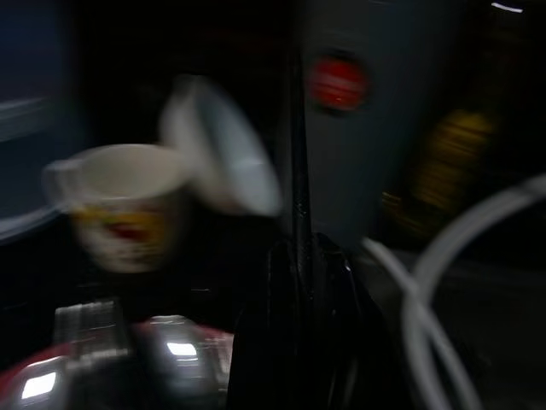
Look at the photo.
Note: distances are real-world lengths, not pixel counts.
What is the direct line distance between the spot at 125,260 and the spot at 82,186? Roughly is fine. about 0.07 m
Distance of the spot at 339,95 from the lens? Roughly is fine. about 0.28 m
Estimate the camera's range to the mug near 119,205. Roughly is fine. about 0.26 m
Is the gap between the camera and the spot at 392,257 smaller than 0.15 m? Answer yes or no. no
